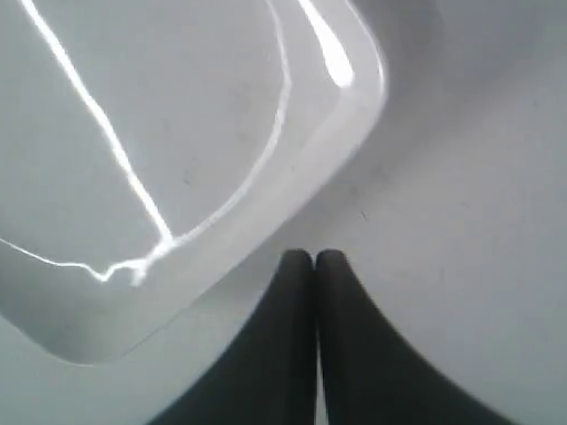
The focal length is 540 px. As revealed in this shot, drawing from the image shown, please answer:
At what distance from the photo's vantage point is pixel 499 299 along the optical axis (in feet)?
0.820

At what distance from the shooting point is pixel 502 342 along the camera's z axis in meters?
0.257

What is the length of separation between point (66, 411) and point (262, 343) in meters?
0.275

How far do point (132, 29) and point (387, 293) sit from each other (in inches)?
6.33

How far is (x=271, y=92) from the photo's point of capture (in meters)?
0.243

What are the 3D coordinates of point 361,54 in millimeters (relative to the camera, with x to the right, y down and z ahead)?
(32, -65, 232)

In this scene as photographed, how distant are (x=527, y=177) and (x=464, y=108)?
3.8 centimetres

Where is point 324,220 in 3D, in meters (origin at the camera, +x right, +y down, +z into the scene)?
(0.018, 0.003, 0.254)

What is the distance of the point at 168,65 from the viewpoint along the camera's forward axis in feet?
0.810

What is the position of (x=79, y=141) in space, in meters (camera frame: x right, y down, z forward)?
(-0.095, -0.033, 0.268)

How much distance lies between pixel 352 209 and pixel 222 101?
0.074 m

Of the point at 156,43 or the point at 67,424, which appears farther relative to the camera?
the point at 67,424

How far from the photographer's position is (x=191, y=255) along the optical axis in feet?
0.924

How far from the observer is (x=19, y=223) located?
0.960ft

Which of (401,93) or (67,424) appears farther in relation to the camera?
(67,424)

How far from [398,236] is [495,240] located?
0.132 feet

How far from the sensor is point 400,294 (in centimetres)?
25.7

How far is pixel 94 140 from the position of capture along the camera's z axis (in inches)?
10.49

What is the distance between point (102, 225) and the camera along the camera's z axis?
28.4 cm

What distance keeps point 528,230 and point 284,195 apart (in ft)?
0.344
